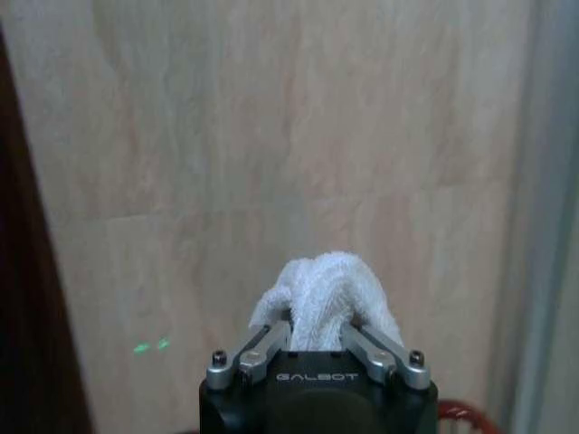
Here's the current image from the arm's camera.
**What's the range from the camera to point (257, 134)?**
0.348 m

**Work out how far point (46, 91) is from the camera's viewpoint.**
0.331 m

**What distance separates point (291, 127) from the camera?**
0.347 m

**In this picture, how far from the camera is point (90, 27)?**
0.319 m

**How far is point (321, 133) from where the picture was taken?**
0.350 m

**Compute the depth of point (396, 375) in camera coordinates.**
0.131 m

